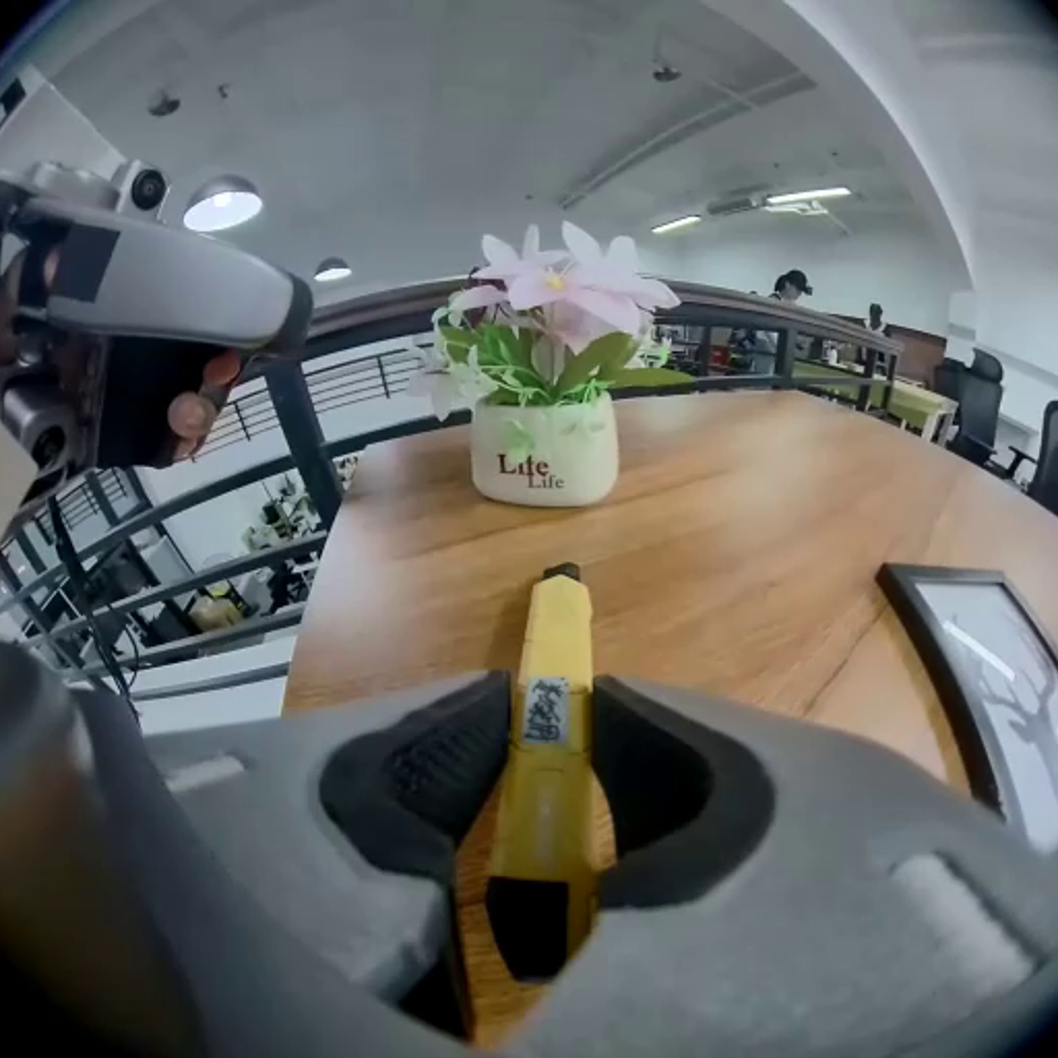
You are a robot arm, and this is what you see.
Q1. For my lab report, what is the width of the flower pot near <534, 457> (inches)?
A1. Measured across, the flower pot near <534, 457> comes to 2.9 inches.

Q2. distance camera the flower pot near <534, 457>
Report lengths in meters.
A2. The flower pot near <534, 457> has a depth from the camera of 0.228 meters.

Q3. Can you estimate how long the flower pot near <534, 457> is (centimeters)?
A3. Physically, the flower pot near <534, 457> is about 11.7 centimeters in length.

